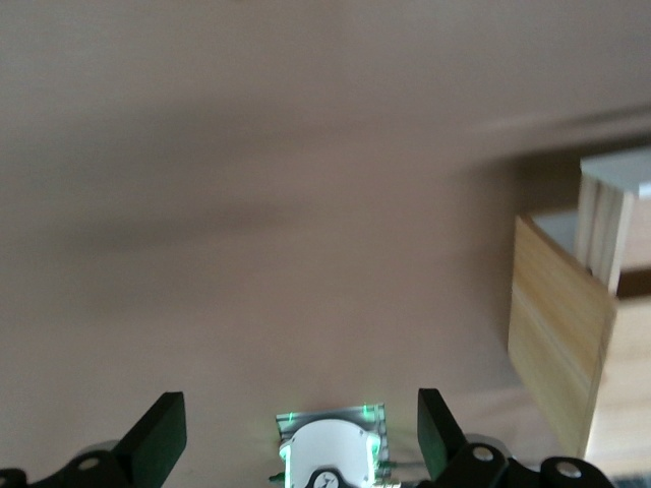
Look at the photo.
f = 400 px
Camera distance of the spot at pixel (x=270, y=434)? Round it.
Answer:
29 in.
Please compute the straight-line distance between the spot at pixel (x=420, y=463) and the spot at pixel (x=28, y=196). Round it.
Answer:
32 in.
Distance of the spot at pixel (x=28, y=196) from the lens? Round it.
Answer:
19 in.
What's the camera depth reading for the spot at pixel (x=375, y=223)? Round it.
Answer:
21 in.
